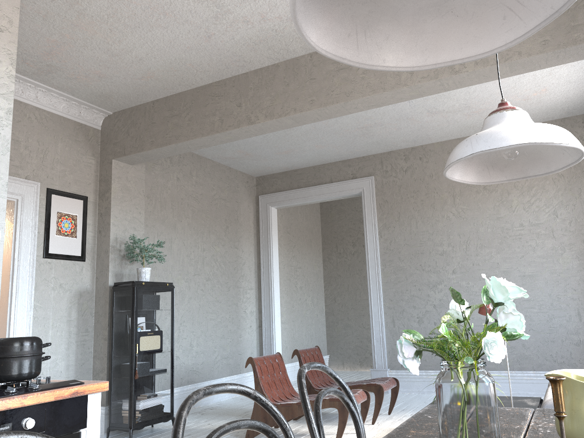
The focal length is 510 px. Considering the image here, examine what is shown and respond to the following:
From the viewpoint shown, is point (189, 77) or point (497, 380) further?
point (497, 380)

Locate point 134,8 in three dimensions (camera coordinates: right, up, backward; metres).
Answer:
(-1.30, 1.52, -3.66)

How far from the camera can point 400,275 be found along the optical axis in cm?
686

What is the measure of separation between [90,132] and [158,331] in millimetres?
2229

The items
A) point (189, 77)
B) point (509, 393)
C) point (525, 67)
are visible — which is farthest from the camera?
point (509, 393)

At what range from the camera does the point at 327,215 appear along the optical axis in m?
10.1

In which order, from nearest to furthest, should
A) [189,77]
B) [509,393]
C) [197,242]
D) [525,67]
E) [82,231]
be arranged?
1. [525,67]
2. [189,77]
3. [82,231]
4. [509,393]
5. [197,242]

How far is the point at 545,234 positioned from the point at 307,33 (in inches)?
240

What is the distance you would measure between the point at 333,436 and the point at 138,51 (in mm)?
3717

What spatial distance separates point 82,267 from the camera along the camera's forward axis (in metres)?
5.08

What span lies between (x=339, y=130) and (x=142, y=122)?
7.72 feet

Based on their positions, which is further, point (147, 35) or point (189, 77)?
point (189, 77)

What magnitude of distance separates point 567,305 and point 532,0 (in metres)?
5.97

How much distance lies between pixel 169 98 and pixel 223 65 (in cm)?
86

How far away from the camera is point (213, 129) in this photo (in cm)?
477

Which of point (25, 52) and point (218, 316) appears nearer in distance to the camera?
point (25, 52)

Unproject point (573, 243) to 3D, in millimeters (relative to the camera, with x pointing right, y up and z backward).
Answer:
(3069, -286, -5970)

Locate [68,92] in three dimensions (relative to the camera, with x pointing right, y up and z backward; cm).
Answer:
(-240, 123, -493)

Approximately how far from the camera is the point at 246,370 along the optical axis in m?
7.33

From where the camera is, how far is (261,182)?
8130 mm

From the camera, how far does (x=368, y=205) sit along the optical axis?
7.20 meters

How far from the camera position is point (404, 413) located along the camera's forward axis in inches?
210

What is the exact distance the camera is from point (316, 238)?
9.92 m
